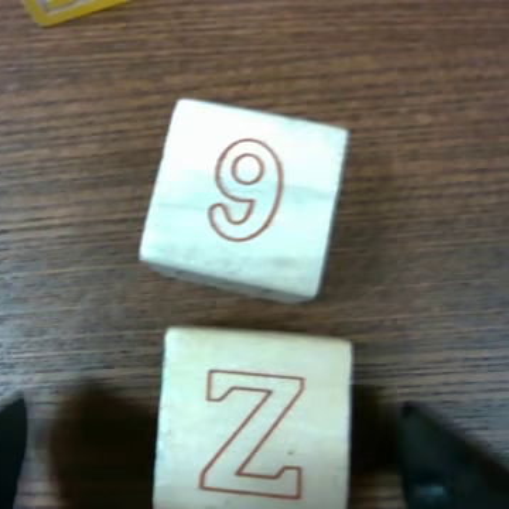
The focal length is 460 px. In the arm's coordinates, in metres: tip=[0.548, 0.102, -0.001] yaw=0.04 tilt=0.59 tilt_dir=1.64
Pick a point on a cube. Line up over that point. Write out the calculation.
Cube: pixel (249, 177)
Going straight down, the gripper lands at: (211, 421)
Gap right in the picture: about 0.007 m
Gap up in the picture: about 0.045 m
Picture right, in the arm's axes = (cos(yaw), sin(yaw)) = (cos(0.04), sin(0.04)) = (0.999, 0.040)
Picture up, in the arm's axes = (-sin(yaw), cos(yaw)) = (-0.040, 0.999)
Move = gap right * picture right + gap up * picture up = 0.007 * (0.999, 0.040) + 0.045 * (-0.040, 0.999) = (0.005, 0.045) m
Target = tip + move = (0.548, 0.102) + (0.005, 0.045) = (0.553, 0.147) m
Distance to move = sqrt(0.005^2 + 0.045^2) = 0.045 m
Lined up before the move (within 0.02 m)? 0.045 >= 0.02, so no
